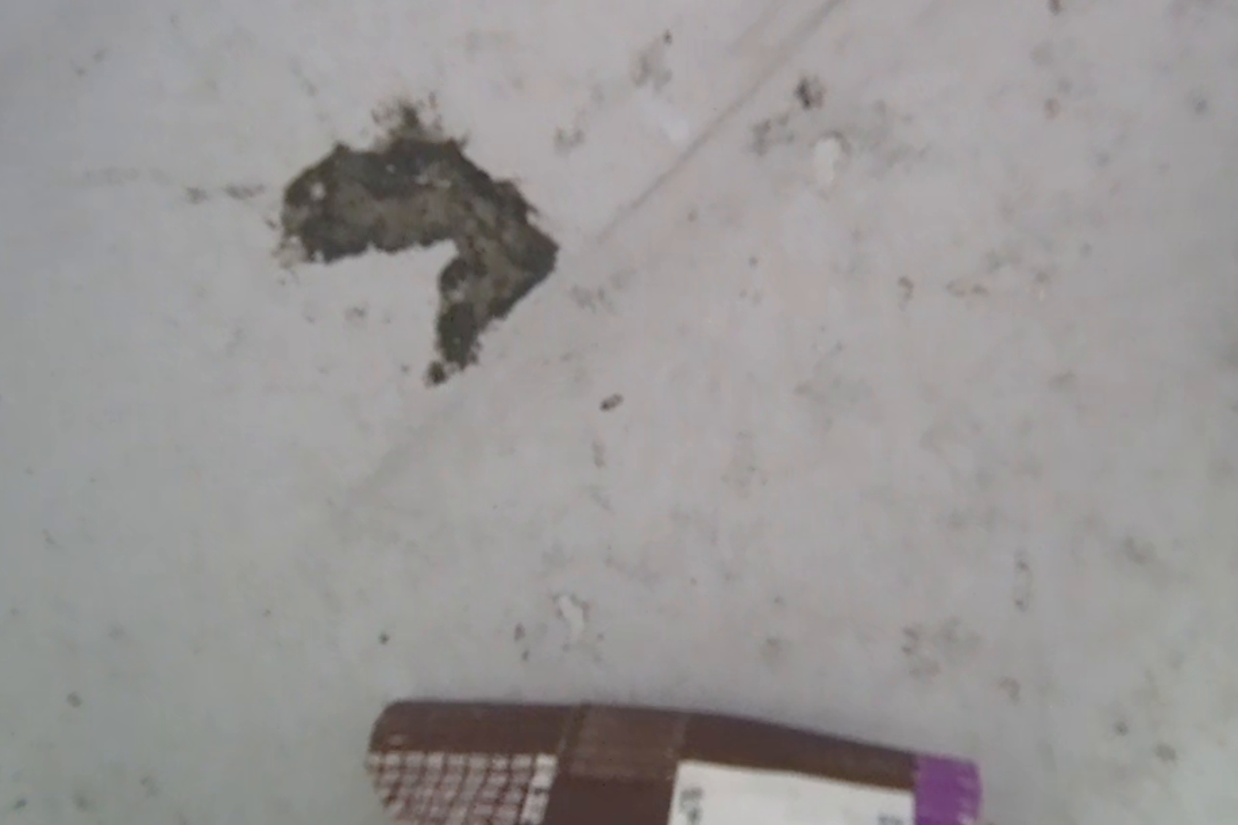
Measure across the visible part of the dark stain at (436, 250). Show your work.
True size ≈ 2.7 cm
Edges: (328, 153), (507, 314)
Apparent size = √((507 − 328)² + (314 − 153)²) = 241 px
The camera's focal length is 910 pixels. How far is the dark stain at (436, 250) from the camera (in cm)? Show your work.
Depth = focal length × true size / apparent size = 910 × 2.7 / 241 = 10.2 cm
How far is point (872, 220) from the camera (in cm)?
9.4
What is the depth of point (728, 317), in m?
0.10
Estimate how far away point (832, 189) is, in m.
0.10
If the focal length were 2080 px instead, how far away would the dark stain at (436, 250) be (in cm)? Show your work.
Depth = focal length × true size / apparent size = 2080 × 2.7 / 241 = 23.3 cm
